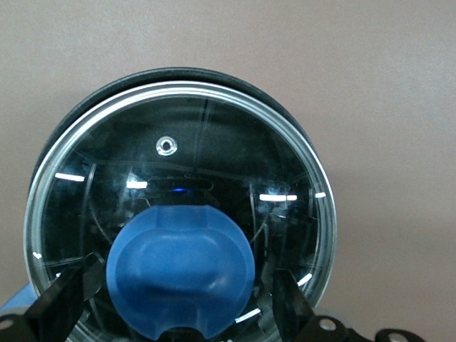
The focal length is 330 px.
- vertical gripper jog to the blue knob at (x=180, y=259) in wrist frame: Up: 21 mm.
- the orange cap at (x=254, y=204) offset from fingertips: Not in this picture.
